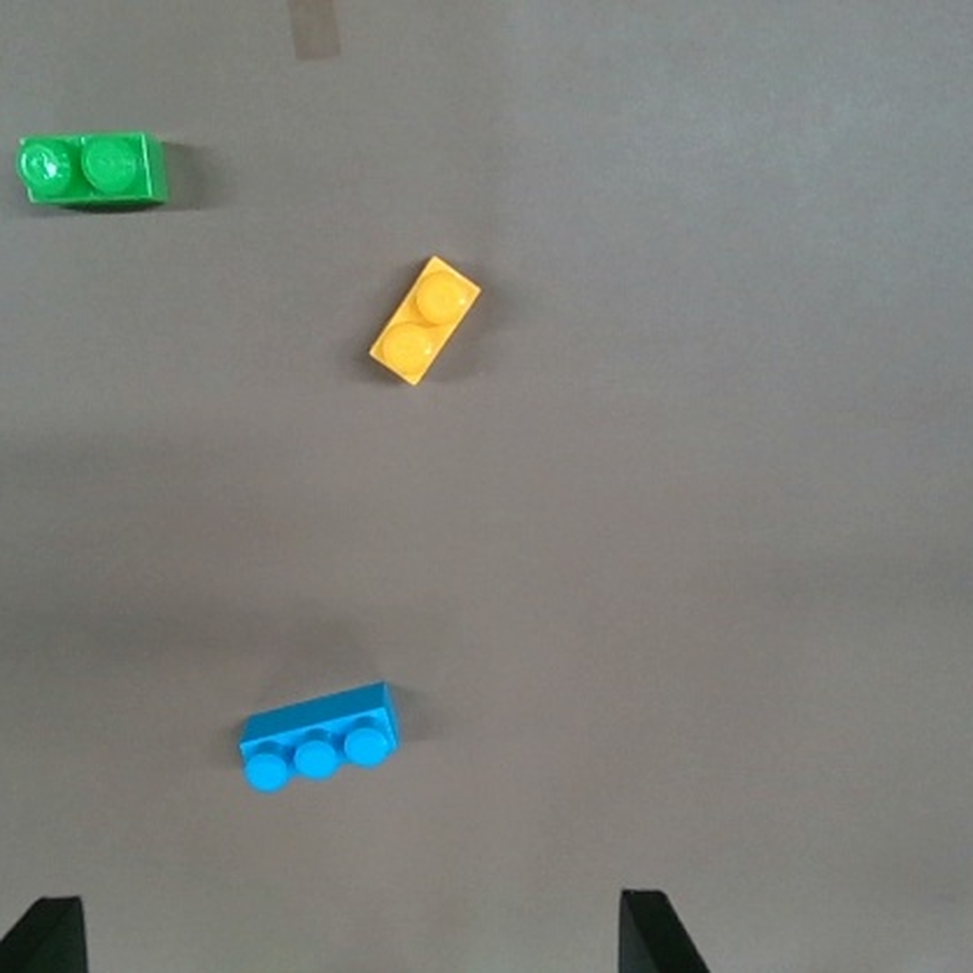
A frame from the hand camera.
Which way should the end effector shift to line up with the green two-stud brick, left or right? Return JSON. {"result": "left"}
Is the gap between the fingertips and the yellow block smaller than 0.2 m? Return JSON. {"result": false}
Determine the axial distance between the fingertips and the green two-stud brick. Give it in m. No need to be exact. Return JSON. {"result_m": 0.30}
